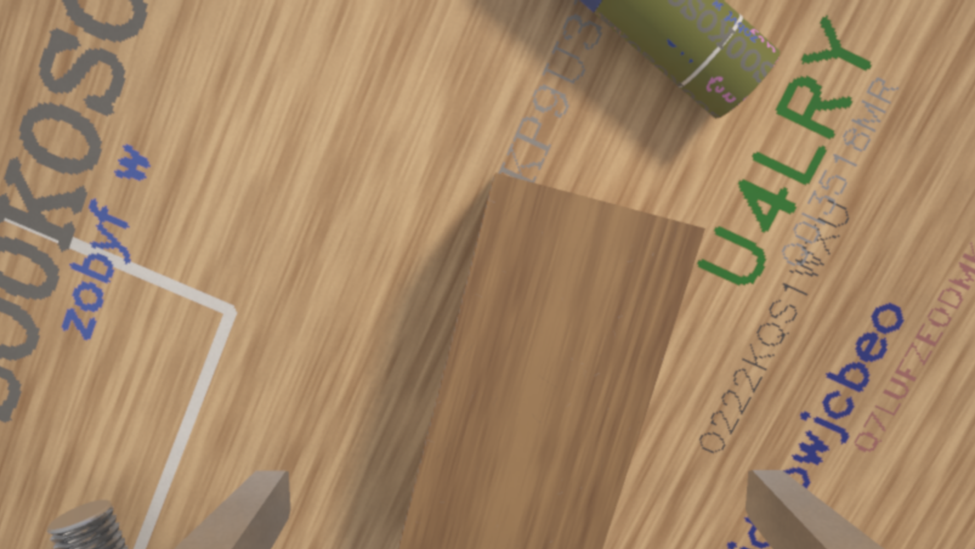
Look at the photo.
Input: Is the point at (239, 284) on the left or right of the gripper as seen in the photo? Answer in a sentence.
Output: In the photo, the point at (239, 284) is found to the left of the gripper.
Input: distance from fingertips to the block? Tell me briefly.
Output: Straight-line range from the fingertips to the block: 2.3 centimetres.
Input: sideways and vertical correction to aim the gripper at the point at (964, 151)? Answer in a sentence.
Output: Along its own axes, the gripper should go toward the point at (964, 151) by 12.4 centimetres right and 7.4 centimetres up.
